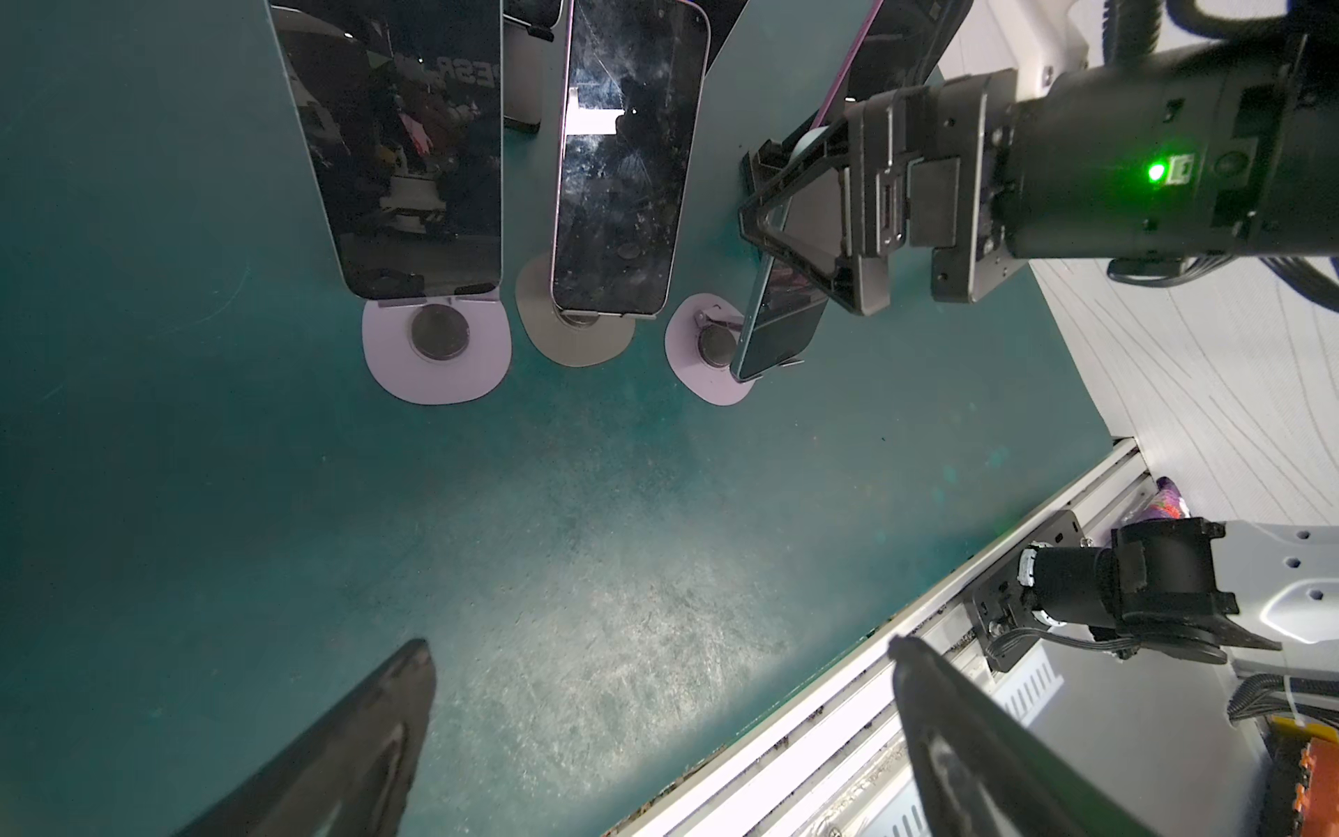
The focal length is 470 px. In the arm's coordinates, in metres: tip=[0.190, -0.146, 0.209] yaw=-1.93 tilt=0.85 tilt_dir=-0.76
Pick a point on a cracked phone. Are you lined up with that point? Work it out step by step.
Cracked phone: at (639, 44)
Going straight down, the gripper lands at: (513, 597)
Gap right in the picture ≈ 0.019 m
Gap up in the picture ≈ 0.240 m
Picture right, in the arm's axes = (cos(yaw), sin(yaw)) = (cos(-1.93), sin(-1.93)) = (-0.352, -0.936)
Picture up, in the arm's axes = (-sin(yaw), cos(yaw)) = (0.936, -0.352)
Move = gap right × picture right + gap up × picture up = 0.019 × (-0.352, -0.936) + 0.240 × (0.936, -0.352) = (0.218, -0.102) m
Target = tip + move = (0.190, -0.146) + (0.218, -0.102) = (0.408, -0.248) m
Length of the move = √(0.218² + (-0.102)²) = 0.241 m
Lined up (within 0.02 m)? 0.241 ≥ 0.02, so no
